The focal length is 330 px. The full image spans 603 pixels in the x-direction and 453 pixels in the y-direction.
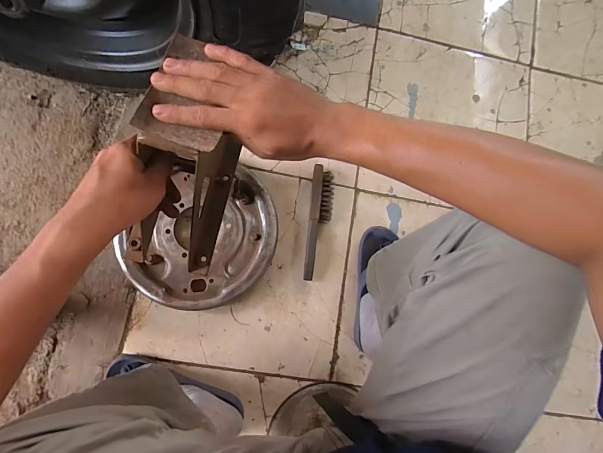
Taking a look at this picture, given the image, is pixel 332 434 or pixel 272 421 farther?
pixel 272 421

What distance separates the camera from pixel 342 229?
28.03 inches

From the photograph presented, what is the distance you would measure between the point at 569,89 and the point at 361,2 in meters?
0.548

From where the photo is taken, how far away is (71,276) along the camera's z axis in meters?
0.250

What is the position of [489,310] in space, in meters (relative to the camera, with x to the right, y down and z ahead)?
(0.158, 0.070, 0.282)

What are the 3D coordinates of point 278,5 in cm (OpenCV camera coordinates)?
(-2.7, -25.7, 38.5)

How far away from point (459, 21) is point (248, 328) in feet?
2.829

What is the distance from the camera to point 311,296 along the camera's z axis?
68.0 centimetres

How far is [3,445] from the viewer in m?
0.223

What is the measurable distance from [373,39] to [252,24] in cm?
46.8

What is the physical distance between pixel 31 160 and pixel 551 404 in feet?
2.869

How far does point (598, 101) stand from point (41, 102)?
4.114 ft

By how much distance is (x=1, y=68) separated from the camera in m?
0.682

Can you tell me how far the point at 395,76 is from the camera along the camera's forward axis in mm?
780

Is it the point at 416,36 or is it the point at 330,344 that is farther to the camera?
the point at 416,36

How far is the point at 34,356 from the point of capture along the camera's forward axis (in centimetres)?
60.0

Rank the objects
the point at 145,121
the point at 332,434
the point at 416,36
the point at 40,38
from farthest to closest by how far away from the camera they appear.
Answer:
the point at 416,36 → the point at 40,38 → the point at 332,434 → the point at 145,121

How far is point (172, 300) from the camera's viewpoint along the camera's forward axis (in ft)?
1.983

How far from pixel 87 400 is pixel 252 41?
49.2 centimetres

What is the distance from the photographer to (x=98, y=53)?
567 millimetres

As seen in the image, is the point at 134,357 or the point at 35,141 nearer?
the point at 134,357

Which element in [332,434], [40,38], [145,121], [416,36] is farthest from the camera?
[416,36]

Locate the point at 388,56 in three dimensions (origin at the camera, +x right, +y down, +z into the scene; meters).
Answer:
(0.204, -0.399, 0.782)
